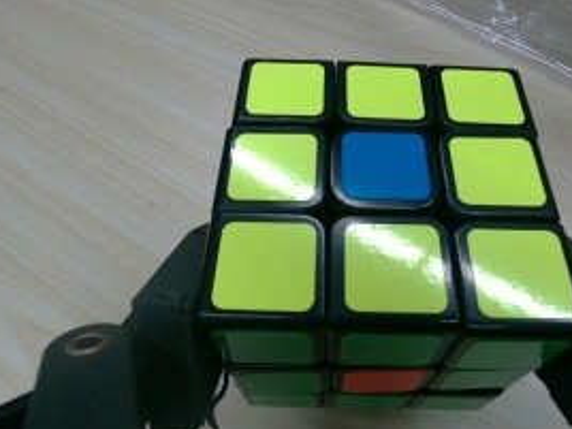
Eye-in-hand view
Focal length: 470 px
- From where this photo was taken, how far away is the point at (481, 90) (centimeters)?
- 7.5 cm
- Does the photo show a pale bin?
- no
- Point to the puzzle cube, then give the depth in centimeters. Don't guess: give skip if it isn't shown.
- (389, 220), 6.3 cm
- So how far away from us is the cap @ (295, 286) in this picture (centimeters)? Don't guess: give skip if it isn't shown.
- skip
- Find the distance between the point at (163, 244) and the camera. In centimeters, please.
- 17.1 cm
